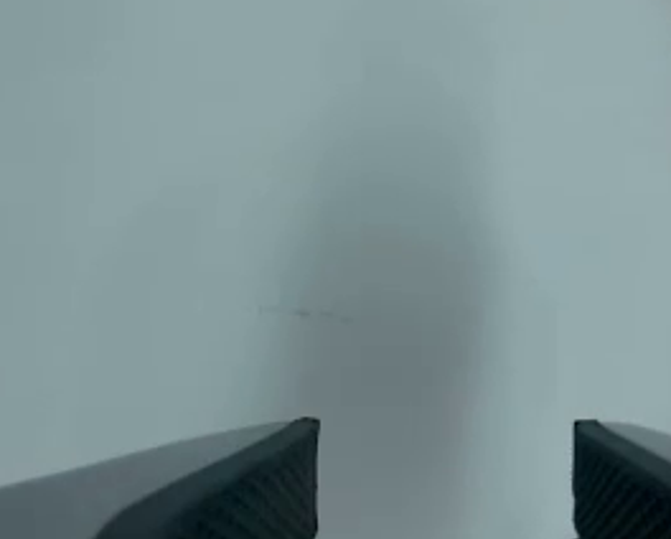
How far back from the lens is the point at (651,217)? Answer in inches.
21.6
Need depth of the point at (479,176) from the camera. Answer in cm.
46.2
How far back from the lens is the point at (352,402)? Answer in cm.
42.8
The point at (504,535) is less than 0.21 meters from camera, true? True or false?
False.
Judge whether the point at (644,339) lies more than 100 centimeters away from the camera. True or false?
False.
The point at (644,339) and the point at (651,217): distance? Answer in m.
0.237
